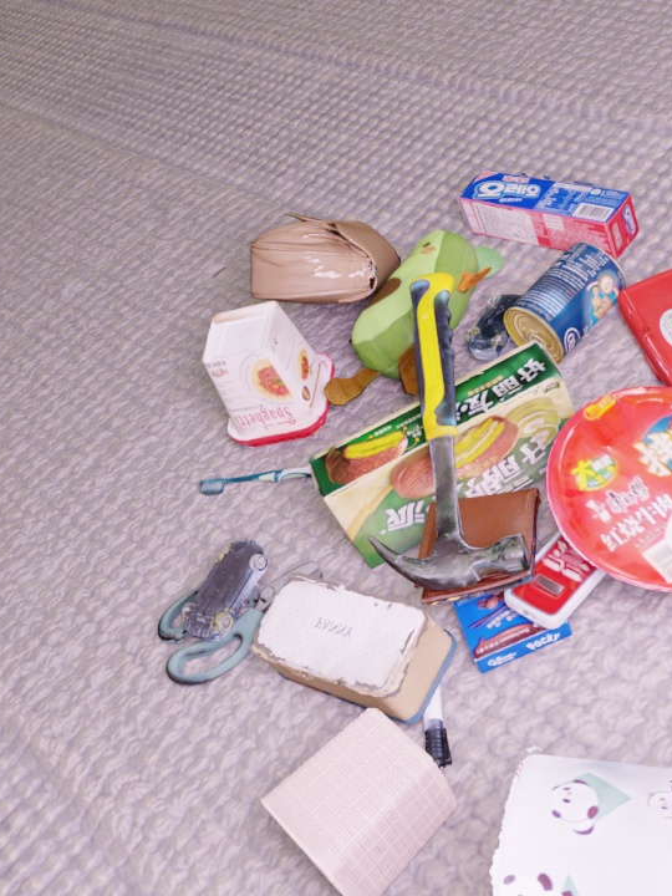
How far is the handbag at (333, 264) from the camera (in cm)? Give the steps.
Endpoints: (249, 252), (399, 264)
True span: about 16.7 cm
Span in pixels = sqrt((399 - 249)^2 + (264 - 252)^2) = 150 px
Focal length: about 1140 px
Depth = focal length * true span / span in pixels = 1140 * 16.7 / 150 = 126.9 cm
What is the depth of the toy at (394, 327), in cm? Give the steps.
Endpoints: (460, 234), (343, 404)
True span: about 21.9 cm
Span in pixels = sqrt((460 - 343)^2 + (404 - 234)^2) = 206 px
Depth = focal length * true span / span in pixels = 1140 * 21.9 / 206 = 121.2 cm
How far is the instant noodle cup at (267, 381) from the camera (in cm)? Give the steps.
Endpoints: (265, 301), (265, 444)
True span: about 15.2 cm
Span in pixels = 444 - 301 = 143 px
Depth = focal length * true span / span in pixels = 1140 * 15.2 / 143 = 121.2 cm
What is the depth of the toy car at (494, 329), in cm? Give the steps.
Endpoints: (519, 294), (473, 358)
True span: about 8.2 cm
Span in pixels = sqrt((519 - 473)^2 + (358 - 294)^2) = 79 px
Depth = focal length * true span / span in pixels = 1140 * 8.2 / 79 = 118.3 cm
